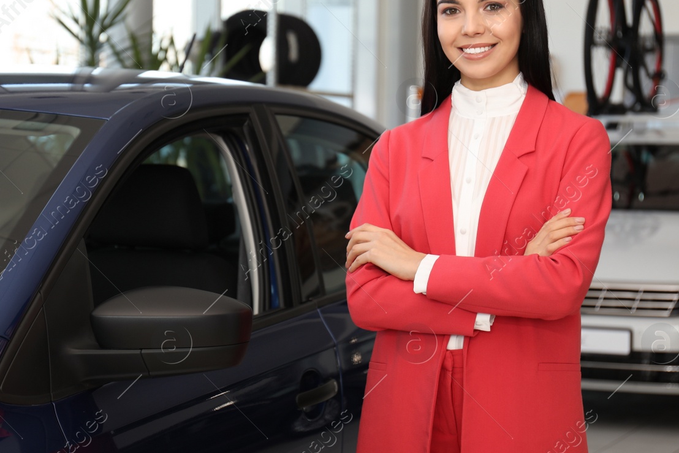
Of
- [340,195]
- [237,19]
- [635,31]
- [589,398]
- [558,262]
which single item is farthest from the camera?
[635,31]

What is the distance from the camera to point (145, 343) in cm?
130

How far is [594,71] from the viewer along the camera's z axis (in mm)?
7273

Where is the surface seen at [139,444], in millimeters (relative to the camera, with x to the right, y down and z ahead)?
(-274, 299, 1382)

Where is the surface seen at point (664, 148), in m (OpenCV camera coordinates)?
(1.66, -0.40, 5.28)

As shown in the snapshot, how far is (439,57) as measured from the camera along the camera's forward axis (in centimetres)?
161

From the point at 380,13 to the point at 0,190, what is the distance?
10.6 m

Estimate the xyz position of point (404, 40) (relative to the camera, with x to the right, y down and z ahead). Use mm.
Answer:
(738, -2105, 11557)

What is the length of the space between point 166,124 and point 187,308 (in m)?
0.42

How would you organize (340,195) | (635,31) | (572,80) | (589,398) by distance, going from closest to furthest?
1. (340,195)
2. (589,398)
3. (635,31)
4. (572,80)

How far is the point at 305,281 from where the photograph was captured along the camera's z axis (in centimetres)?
194

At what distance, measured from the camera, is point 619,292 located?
4217 millimetres

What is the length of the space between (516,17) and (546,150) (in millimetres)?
204

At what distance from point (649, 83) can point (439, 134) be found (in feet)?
21.0

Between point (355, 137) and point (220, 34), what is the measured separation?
11.1 ft

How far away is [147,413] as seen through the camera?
4.64 feet

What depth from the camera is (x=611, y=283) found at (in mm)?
4219

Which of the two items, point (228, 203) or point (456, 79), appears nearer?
point (456, 79)

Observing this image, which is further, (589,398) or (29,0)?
(29,0)

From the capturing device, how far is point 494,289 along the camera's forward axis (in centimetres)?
141

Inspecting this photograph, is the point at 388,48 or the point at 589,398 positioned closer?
the point at 589,398

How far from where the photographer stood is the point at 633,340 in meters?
4.18

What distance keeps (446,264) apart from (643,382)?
3.05 m
